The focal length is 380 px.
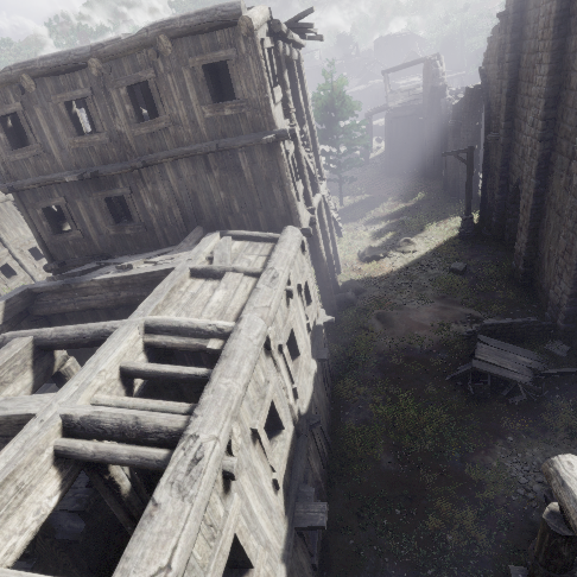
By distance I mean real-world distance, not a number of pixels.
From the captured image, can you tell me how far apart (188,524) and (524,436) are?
1003 cm

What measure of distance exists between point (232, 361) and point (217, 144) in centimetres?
811

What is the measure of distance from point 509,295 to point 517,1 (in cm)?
1189

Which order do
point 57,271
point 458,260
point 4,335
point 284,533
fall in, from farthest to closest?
point 458,260 → point 57,271 → point 4,335 → point 284,533

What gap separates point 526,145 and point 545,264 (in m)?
5.36

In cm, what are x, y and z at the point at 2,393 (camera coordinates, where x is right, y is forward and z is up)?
(-477, 646, -180)

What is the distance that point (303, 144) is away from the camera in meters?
14.2

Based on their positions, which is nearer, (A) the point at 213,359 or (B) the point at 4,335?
(B) the point at 4,335

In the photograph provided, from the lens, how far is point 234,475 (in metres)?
4.31

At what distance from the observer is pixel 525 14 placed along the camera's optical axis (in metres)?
16.1

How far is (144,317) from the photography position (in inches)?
274

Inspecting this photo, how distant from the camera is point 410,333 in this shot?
14.6m

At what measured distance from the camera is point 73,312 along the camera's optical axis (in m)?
10.2

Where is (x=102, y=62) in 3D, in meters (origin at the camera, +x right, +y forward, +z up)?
(-5.07, 11.35, 6.12)

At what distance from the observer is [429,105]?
30100 millimetres

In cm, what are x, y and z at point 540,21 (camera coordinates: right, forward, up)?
(855, 1337, 891)

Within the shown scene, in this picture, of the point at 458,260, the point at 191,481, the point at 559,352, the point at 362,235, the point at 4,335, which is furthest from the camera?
the point at 362,235

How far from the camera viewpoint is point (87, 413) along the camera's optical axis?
4.91 metres

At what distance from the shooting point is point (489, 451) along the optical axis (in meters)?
9.47

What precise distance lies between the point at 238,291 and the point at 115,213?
7.76m

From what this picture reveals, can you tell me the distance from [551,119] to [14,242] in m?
28.1

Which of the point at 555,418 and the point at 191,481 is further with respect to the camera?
the point at 555,418

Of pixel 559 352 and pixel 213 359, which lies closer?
pixel 213 359
